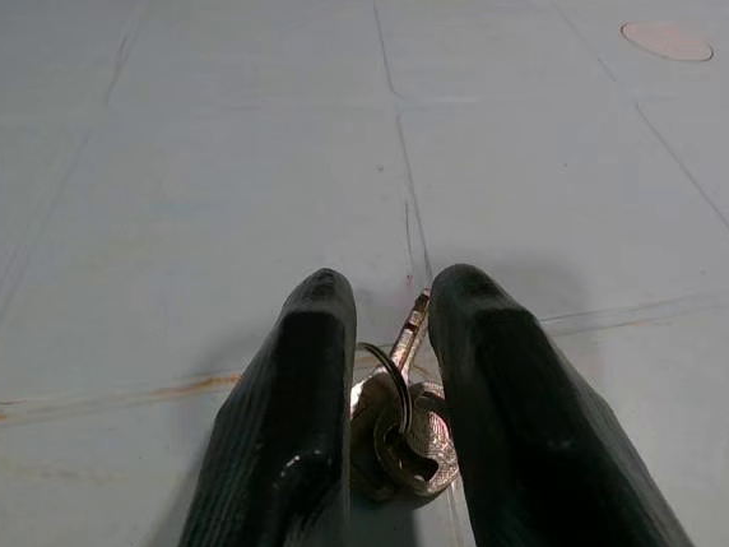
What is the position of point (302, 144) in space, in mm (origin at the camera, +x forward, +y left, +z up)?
(173, 21, 44)

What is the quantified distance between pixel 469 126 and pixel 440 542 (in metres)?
0.143

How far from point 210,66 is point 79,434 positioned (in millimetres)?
147

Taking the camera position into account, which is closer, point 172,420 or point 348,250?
point 172,420

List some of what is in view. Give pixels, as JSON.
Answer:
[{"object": "ring", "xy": [405, 425]}]

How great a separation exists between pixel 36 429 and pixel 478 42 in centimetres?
22.9

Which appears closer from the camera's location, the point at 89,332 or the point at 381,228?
the point at 89,332

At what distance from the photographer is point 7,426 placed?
104 millimetres

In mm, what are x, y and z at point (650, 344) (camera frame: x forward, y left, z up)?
(136, -75, -19)

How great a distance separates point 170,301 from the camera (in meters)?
0.126

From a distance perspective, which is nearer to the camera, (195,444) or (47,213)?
(195,444)

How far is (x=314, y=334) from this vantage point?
7.6 cm

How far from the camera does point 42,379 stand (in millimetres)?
110

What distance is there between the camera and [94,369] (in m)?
0.113

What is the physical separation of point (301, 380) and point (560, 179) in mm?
143

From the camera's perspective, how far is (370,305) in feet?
0.434

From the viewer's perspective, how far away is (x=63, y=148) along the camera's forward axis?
15.7 cm

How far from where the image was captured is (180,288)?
0.423 ft
